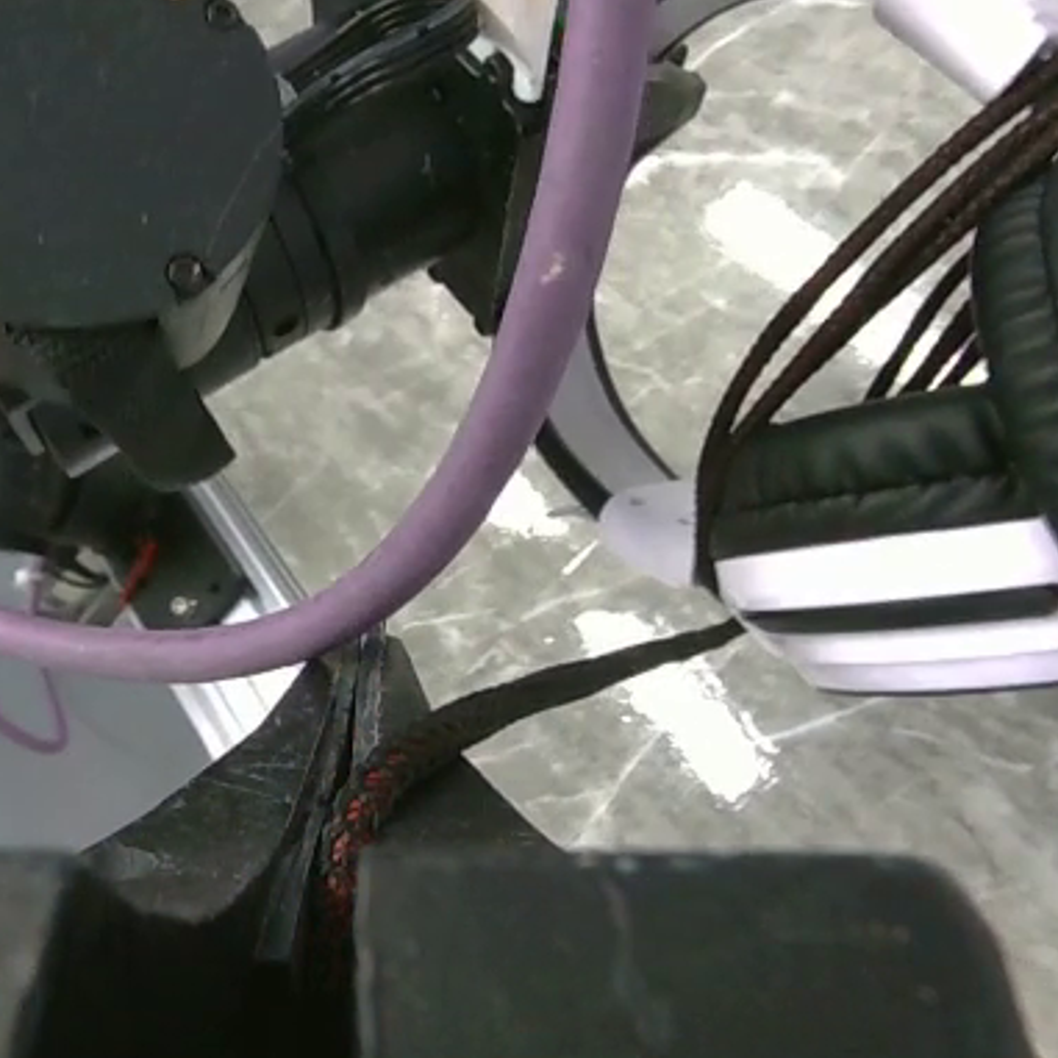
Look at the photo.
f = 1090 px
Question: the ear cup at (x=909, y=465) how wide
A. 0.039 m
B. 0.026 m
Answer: B.

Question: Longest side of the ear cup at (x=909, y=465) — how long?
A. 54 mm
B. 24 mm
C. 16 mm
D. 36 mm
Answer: A.

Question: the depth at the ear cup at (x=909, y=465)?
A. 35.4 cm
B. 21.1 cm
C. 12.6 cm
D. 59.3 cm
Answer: B.

